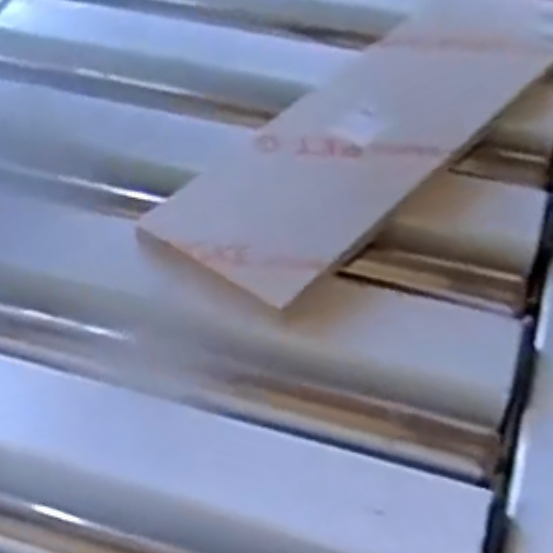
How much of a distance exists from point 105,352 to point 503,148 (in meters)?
0.454

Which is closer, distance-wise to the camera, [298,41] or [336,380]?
[336,380]

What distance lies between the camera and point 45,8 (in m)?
1.193

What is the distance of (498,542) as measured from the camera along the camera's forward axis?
0.724 metres

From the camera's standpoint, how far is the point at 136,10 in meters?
1.217

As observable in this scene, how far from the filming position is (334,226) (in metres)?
0.912

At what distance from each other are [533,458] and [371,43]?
520 mm

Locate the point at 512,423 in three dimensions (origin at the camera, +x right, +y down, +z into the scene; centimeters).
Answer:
(17.3, 10.8, 81.4)

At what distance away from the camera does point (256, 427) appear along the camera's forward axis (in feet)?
2.568

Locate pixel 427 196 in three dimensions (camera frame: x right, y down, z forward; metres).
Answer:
(0.133, -0.071, 0.968)

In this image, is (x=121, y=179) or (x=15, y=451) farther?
(x=121, y=179)

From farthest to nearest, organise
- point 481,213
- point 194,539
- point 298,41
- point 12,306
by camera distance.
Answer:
point 298,41 → point 481,213 → point 12,306 → point 194,539

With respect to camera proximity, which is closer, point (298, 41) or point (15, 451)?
point (15, 451)

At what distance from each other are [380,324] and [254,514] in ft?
0.575

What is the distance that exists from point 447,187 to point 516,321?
0.165m

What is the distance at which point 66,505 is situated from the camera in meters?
0.770

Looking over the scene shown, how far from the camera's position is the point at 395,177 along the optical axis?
95.8 cm

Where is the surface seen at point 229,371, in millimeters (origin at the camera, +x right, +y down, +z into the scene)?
(-35, 71, 807)

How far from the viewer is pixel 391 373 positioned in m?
0.808

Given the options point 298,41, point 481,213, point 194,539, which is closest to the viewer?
point 194,539

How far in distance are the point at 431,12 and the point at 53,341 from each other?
58.9 cm

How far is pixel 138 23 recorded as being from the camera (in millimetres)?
1190

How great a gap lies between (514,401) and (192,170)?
1.133ft
